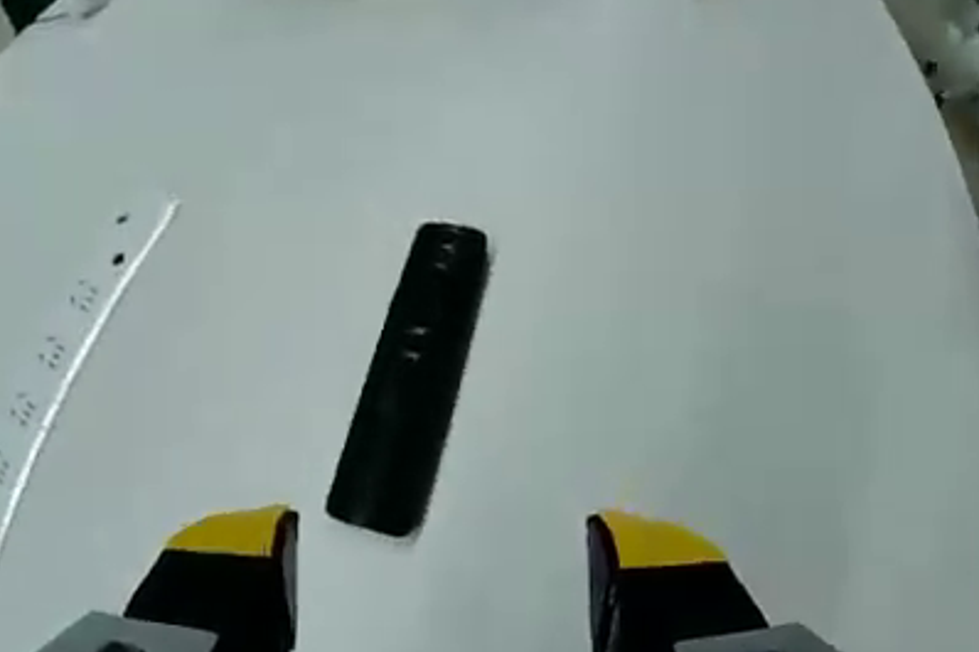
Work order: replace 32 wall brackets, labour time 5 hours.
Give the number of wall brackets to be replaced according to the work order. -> The work order calls for 32 wall brackets to be replaced.
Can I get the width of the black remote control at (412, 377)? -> roughly 4.0 centimeters
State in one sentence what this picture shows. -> A long black object lies on a white table in front of a gripper with two yellow-tipped black fingers.
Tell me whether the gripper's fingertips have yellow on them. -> Yes, both do.
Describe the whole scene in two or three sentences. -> The view looks down on a pale tabletop with curved edges, where a slender black object lies near the middle. On the left is a white item with groups of small dark slots, resembling a power strip. Two gripper fingers, black with yellow tips, reach in from the bottom.
